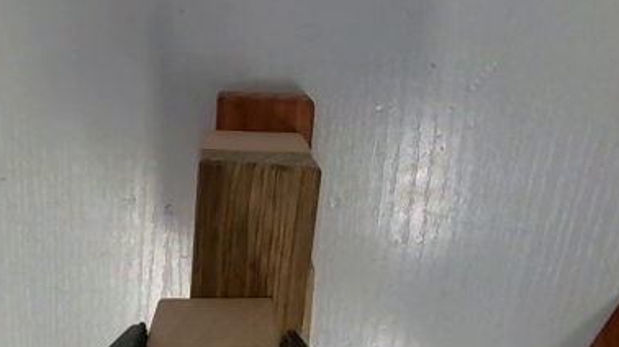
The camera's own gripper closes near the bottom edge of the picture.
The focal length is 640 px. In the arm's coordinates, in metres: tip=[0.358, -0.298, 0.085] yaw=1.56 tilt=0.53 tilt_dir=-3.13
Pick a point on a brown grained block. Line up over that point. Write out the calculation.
Brown grained block: pixel (272, 112)
Where the gripper would land: (214, 338)
Gap right in the image ≈ 0.014 m
Gap up in the image ≈ 0.044 m
Image right, in the arm's axes = (cos(yaw), sin(yaw)) = (cos(1.56), sin(1.56)) = (0.011, 1.000)
Image up, in the arm's axes = (-sin(yaw), cos(yaw)) = (-1.000, 0.011)
Move = gap right · image right + gap up · image up = 0.014 · (0.011, 1.000) + 0.044 · (-1.000, 0.011) = (-0.044, 0.014) m
Target = tip + move = (0.358, -0.298) + (-0.044, 0.014) = (0.314, -0.284) m
Distance to move = √((-0.044)² + 0.014²) = 0.046 m
Lined up before the move (within 0.02 m)? 0.046 ≥ 0.02, so no
